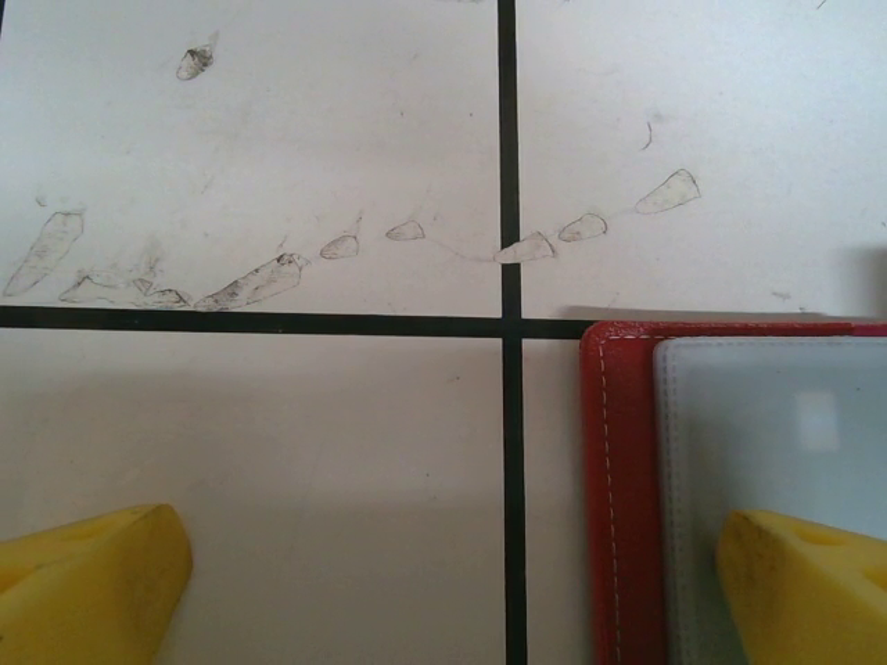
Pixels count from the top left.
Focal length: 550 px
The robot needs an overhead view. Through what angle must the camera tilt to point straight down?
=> 11 deg
